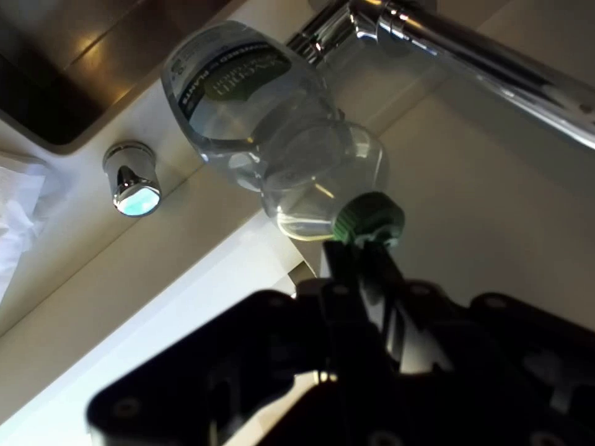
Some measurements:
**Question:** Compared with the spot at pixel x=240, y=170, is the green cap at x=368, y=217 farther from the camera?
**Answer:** no

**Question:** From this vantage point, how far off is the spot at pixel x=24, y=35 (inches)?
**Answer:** It's about 18.2 in away.

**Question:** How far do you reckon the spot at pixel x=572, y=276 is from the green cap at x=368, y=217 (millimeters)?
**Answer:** Best guess: 182 mm.

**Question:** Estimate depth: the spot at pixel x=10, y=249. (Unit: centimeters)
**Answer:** Roughly 36.3 cm from the viewpoint.

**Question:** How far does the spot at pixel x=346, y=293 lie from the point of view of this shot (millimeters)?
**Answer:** Around 126 mm.

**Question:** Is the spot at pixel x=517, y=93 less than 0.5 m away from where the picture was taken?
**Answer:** yes

